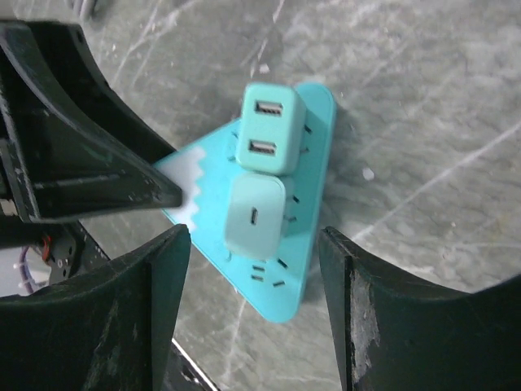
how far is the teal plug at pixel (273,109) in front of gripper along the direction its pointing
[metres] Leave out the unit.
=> 0.040
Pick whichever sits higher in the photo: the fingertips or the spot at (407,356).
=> the fingertips
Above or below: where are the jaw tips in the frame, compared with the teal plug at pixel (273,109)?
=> below
